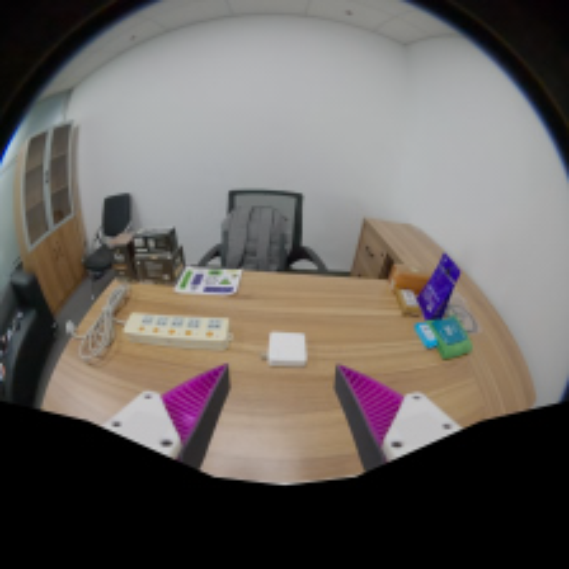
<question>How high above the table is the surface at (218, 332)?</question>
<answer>~33mm.</answer>
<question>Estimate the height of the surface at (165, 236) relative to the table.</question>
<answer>~156mm.</answer>
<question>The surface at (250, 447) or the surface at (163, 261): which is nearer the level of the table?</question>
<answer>The surface at (250, 447).</answer>
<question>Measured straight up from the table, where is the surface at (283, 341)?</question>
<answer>~24mm.</answer>
